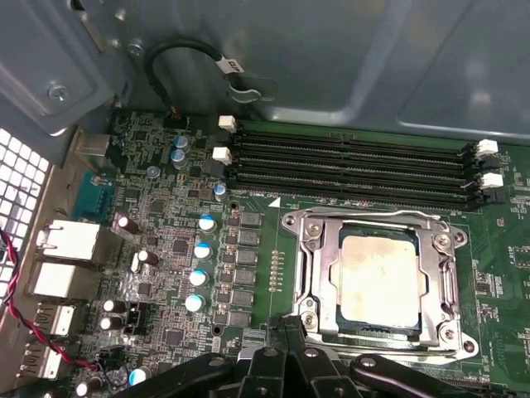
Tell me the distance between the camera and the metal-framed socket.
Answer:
6.9 in
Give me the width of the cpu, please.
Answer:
1.7 in
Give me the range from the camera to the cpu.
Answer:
6.5 in
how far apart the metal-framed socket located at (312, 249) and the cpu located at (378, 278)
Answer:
1.4 in
